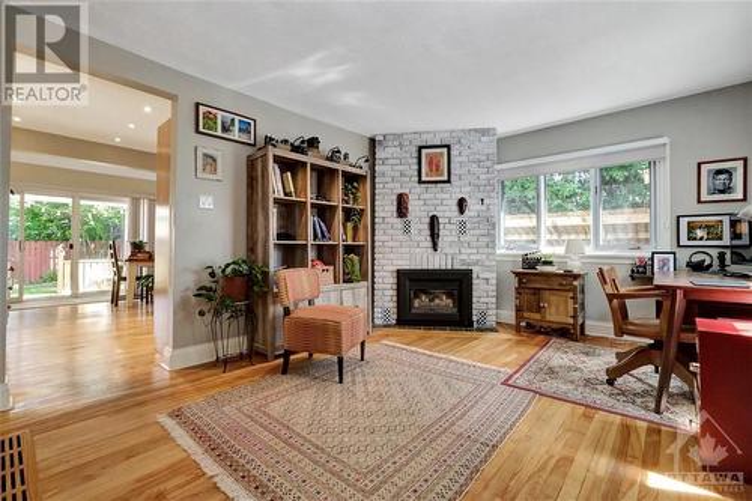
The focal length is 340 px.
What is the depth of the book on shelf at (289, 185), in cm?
324.8
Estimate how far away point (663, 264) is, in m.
3.283
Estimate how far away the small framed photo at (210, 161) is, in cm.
292.0
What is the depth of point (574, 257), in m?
3.670
